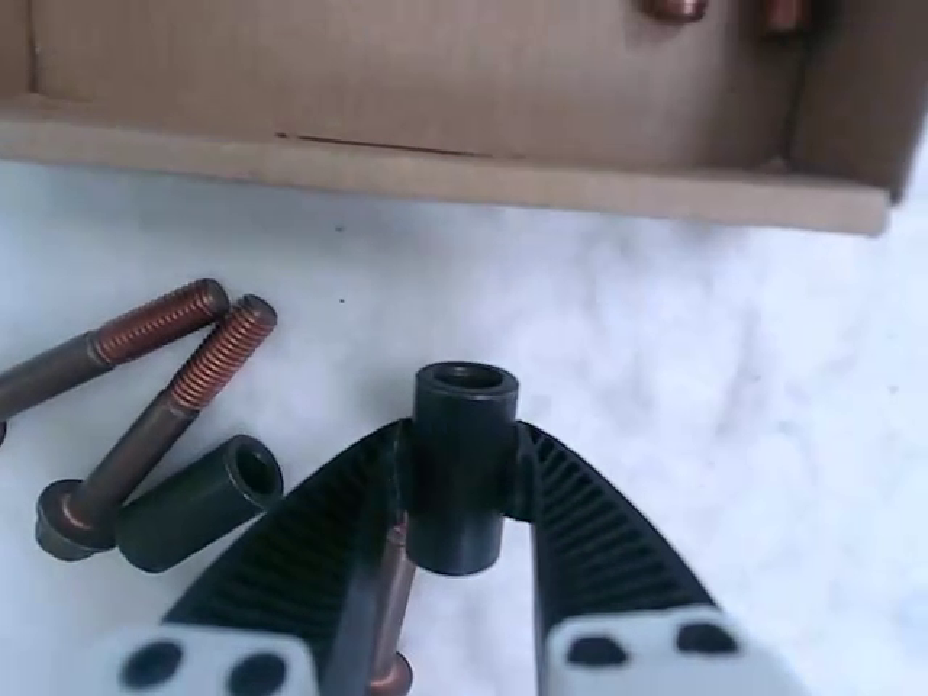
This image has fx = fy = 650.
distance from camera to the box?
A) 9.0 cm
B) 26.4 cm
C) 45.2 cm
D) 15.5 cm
A

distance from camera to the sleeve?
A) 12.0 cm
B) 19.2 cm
A

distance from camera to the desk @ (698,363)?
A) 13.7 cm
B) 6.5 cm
A

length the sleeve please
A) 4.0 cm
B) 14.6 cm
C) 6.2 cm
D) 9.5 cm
A

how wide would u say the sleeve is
1.9 cm

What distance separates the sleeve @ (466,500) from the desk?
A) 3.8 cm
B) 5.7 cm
B

